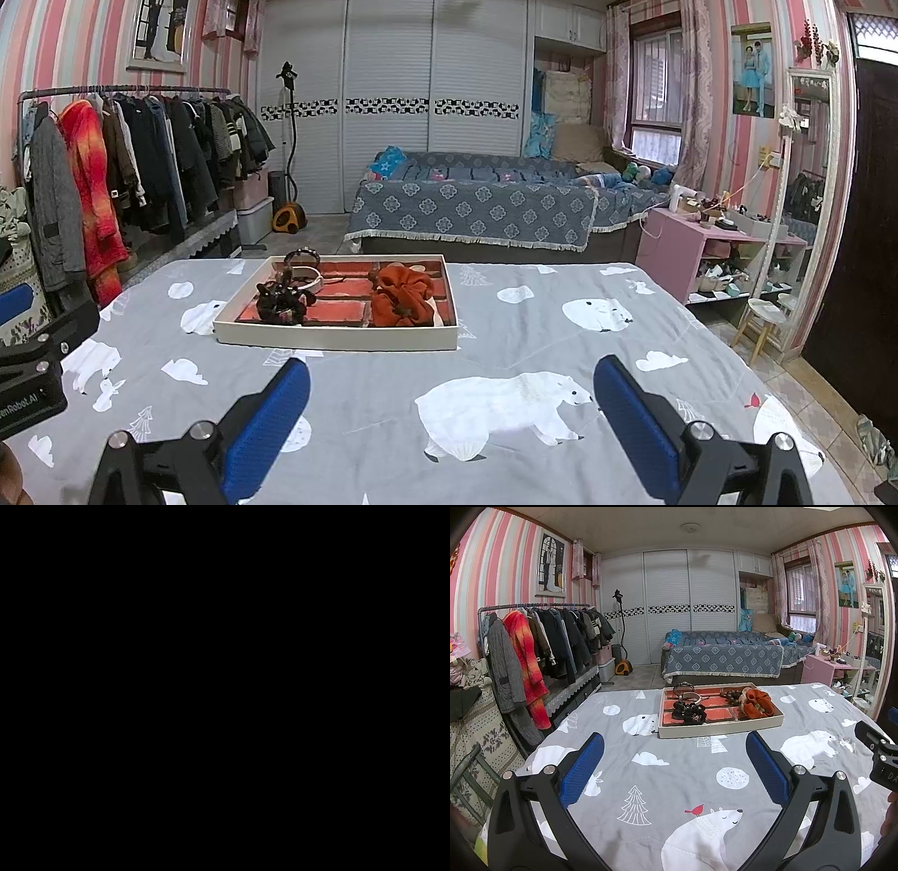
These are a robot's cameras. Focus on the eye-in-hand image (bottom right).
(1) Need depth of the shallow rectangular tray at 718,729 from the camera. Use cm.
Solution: About 39.6 centimetres.
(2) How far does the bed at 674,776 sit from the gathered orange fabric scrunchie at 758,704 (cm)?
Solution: About 28.8 centimetres.
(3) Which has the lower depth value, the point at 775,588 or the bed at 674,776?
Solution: The bed at 674,776.
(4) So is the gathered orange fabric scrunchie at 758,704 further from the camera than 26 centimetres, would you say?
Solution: Yes.
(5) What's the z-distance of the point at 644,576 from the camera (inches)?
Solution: About 121.4 inches.
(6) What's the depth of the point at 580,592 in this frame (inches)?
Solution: About 98.6 inches.
